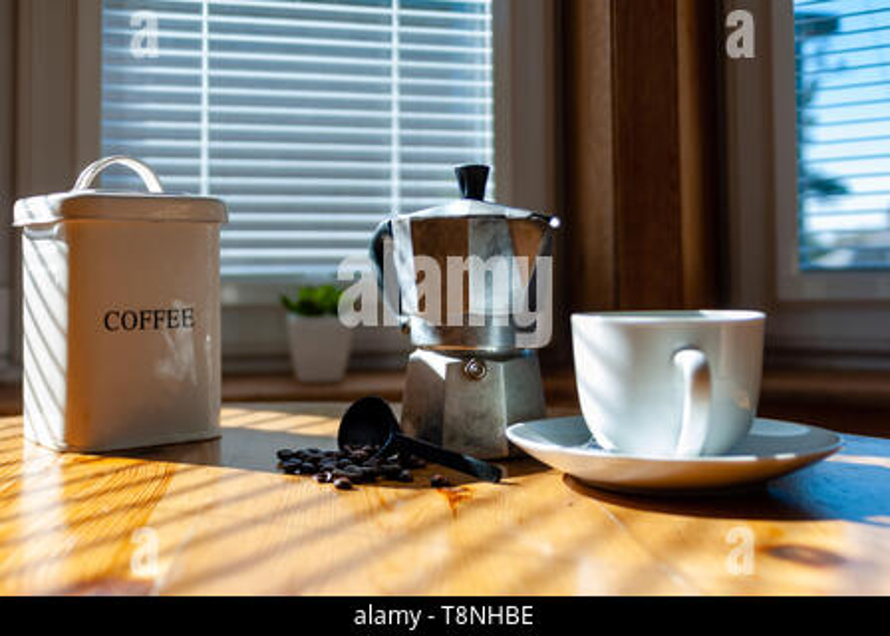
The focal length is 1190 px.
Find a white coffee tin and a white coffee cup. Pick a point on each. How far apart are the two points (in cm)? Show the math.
White coffee tin: at (120, 315), depth ≈ 69.5 cm
White coffee cup: at (668, 380), depth ≈ 56.3 cm
Offset across the image ≈ 29.6 cm
Depth offset = 69.5 - 56.3 = 13.2 cm
Straight-line distance = √(offset across the image² + depth offset²) = √(29.6² + 13.2²) = 32.4 cm
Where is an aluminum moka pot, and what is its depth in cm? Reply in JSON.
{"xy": [467, 253], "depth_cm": 68.7}
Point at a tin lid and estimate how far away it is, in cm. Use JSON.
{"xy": [118, 201], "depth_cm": 69.0}
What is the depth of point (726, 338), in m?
0.57
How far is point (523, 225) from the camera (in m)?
0.69
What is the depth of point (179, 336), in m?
0.71
